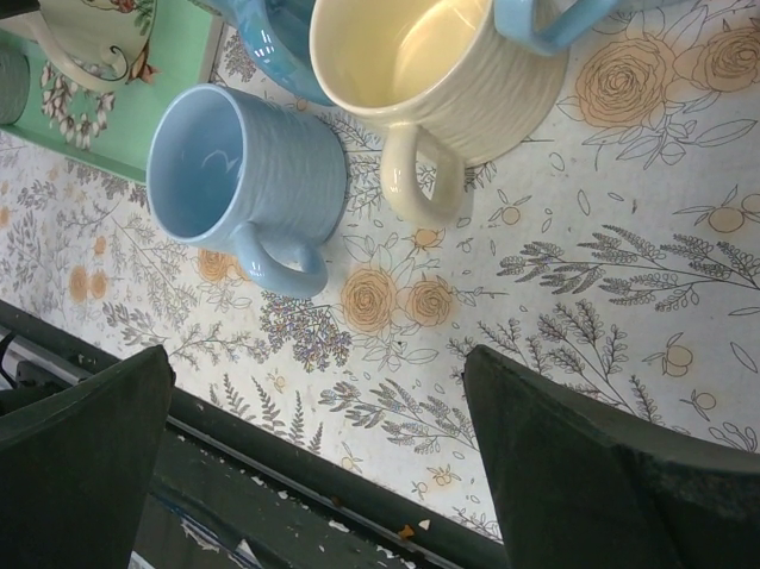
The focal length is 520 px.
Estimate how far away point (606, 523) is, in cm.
7.5
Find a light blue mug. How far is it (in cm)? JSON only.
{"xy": [245, 169], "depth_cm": 26.7}
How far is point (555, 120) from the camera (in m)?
0.255
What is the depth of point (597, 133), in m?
0.243
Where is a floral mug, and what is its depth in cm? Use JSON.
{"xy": [92, 30], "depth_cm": 43.9}
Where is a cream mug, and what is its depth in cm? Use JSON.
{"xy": [421, 70], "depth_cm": 29.5}
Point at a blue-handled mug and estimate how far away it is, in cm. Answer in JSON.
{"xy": [547, 41], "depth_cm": 19.4}
